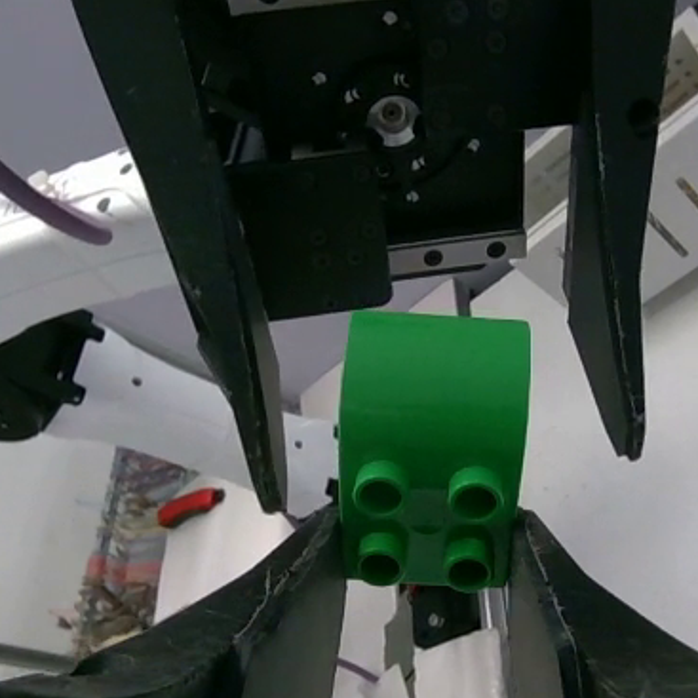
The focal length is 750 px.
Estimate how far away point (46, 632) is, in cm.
215.8
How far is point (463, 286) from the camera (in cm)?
81.7
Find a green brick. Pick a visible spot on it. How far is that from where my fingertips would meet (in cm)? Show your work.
Where the fingertips would meet: at (427, 522), depth ~ 14.9 cm
Green brick: at (432, 423), depth ~ 12.7 cm
Forward = object depth - fingertip depth = 12.7 - 14.9 = -2.2 cm
Right of the fingertips ~ 0.2 cm
Down from the fingertips ~ -2.0 cm
Straight-line distance = sqrt(forward**2 + right**2 + down**2) = sqrt((-2.2)**2 + 0.2**2 + (-2.0)**2) = 3.0 cm
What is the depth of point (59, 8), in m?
0.587
